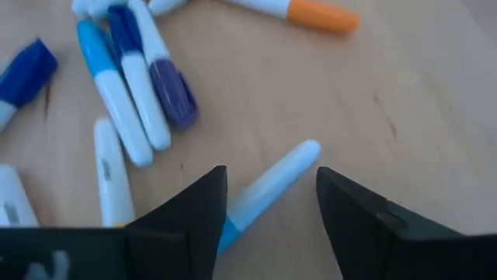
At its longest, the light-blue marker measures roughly 0.055 m.
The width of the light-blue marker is 0.012 m.
